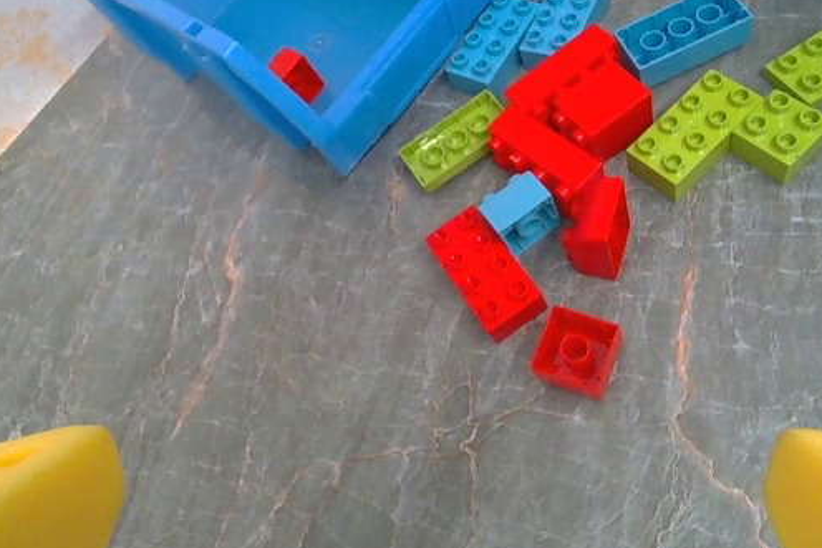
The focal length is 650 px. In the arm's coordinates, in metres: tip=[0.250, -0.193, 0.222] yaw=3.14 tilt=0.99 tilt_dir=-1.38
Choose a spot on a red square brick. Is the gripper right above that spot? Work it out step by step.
Red square brick: pixel (575, 351)
Where the gripper would land: (592, 540)
Gap right in the picture ≈ 0.003 m
Gap up in the picture ≈ 0.076 m
Picture right, in the arm's axes = (cos(yaw), sin(yaw)) = (cos(3.14), sin(3.14)) = (-1.000, 0.002)
Picture up, in the arm's axes = (-sin(yaw), cos(yaw)) = (-0.002, -1.000)
Move = gap right × picture right + gap up × picture up = 0.003 × (-1.000, 0.002) + 0.076 × (-0.002, -1.000) = (-0.003, -0.076) m
New position = tip + move = (0.250, -0.193) + (-0.003, -0.076) = (0.247, -0.269) m
Distance to move = √((-0.003)² + (-0.076)²) = 0.076 m
Lined up (within 0.02 m)? 0.076 ≥ 0.02, so no
